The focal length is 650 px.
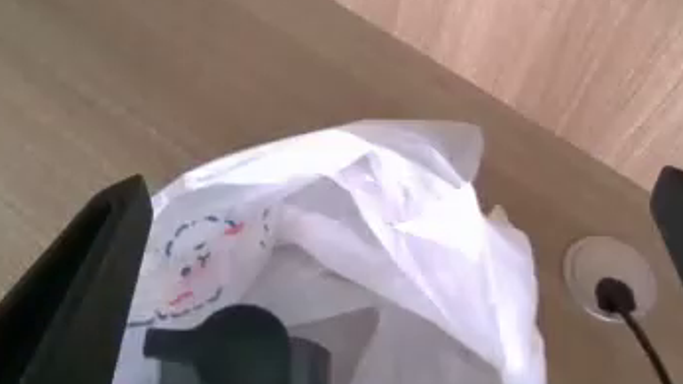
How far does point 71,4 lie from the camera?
435 millimetres

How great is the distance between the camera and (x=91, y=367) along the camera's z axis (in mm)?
89

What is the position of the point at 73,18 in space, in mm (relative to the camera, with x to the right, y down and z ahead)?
(-176, -114, 428)

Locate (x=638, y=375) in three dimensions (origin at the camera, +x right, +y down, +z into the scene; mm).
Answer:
(162, 100, 340)

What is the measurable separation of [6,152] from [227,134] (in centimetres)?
12.4

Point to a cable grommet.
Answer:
[611,278]

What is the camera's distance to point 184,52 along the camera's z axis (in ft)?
1.387

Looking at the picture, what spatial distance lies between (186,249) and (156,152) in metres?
0.105

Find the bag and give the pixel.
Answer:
(410, 249)

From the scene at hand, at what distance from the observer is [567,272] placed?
370mm

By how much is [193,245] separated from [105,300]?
0.201 meters

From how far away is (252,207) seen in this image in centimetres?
30.0

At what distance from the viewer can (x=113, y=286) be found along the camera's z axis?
99 mm

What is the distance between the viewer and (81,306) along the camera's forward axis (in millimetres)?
86

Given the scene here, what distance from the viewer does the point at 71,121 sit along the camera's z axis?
383 millimetres
